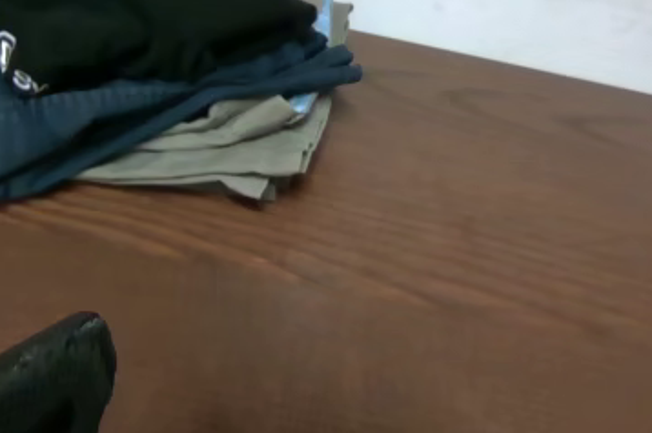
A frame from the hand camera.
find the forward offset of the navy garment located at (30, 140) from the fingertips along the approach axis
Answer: Estimated 20cm.
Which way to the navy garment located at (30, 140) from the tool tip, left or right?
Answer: I'm going with left.
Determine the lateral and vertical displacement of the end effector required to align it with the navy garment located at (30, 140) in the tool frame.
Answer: You'd move 19cm left and 6cm down.
